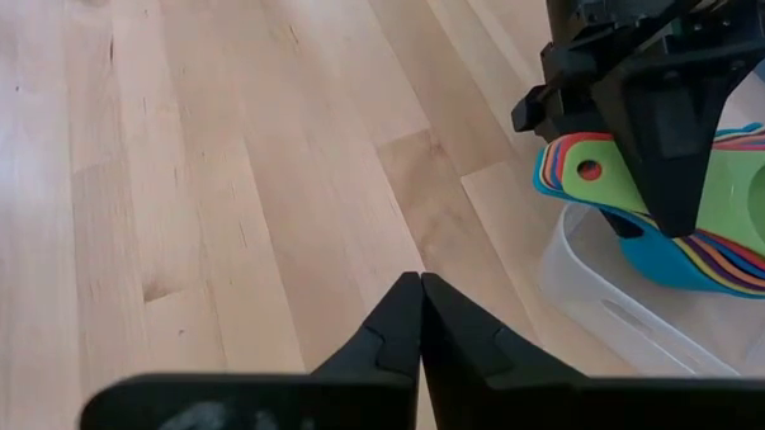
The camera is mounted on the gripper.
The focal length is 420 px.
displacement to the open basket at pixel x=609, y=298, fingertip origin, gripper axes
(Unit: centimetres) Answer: right by 13.1 cm, down by 7.5 cm and forward by 12.8 cm
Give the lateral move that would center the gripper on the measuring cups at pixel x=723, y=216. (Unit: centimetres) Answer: right by 13.8 cm
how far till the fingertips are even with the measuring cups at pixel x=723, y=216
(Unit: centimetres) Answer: 7.3 cm
